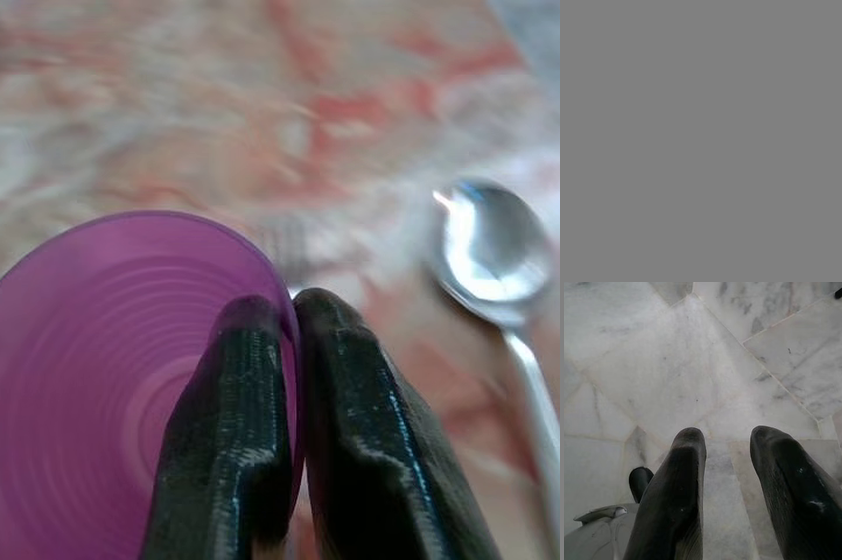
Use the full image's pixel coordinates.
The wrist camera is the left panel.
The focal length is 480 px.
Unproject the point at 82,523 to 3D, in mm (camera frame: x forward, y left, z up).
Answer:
(114, 49, -60)

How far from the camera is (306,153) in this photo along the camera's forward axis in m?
0.27

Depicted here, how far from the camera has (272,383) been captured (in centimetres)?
6.5

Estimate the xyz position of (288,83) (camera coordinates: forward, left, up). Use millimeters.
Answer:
(323, -6, 133)

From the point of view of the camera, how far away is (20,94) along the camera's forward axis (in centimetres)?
43.3

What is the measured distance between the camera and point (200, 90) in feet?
1.14

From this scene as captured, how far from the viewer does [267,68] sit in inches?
13.45

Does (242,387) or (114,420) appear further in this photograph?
(114,420)

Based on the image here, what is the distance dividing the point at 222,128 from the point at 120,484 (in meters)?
0.24

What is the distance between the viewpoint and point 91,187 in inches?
12.16

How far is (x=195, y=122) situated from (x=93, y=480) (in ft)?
0.84

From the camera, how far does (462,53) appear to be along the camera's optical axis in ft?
0.97

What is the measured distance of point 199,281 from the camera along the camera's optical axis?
13.2 centimetres

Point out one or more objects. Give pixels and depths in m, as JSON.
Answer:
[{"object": "purple cup", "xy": [92, 385], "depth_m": 0.138}]

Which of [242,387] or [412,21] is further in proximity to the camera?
[412,21]

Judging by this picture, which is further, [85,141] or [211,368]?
[85,141]

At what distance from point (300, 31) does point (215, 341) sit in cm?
34.9

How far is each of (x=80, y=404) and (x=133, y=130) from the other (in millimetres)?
255
